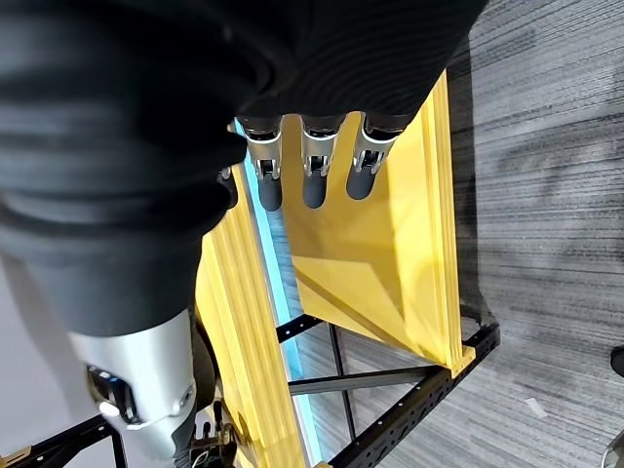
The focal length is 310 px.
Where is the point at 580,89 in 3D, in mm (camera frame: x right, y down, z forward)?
(367, -207, 392)

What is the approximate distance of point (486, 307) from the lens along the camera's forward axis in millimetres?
576

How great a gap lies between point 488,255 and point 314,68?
58.7cm

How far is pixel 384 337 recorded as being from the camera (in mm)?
580

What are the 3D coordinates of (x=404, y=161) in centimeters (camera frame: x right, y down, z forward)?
(14.8, -12.1, 42.6)

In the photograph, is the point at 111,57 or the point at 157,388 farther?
the point at 157,388

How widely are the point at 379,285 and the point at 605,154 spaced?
1.149 feet

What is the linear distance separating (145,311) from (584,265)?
59.3cm

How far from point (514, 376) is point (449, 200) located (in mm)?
397

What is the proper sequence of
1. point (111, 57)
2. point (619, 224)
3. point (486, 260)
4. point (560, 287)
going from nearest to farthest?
point (111, 57)
point (619, 224)
point (560, 287)
point (486, 260)

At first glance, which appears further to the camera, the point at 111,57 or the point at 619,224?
the point at 619,224

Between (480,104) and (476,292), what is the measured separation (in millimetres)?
326

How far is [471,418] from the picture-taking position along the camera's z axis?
68.2 centimetres

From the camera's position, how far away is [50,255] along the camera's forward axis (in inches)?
1.98

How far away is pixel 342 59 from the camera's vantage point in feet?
0.21

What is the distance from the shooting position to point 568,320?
18.94 inches

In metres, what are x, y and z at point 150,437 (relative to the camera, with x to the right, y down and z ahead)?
(-0.040, 0.052, 0.084)

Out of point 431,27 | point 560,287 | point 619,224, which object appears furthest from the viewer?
point 560,287

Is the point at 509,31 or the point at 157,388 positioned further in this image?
the point at 509,31

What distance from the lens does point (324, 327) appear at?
1.06m

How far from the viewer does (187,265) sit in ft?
0.20

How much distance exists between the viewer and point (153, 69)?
0.04 metres

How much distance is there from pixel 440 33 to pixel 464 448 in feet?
3.01
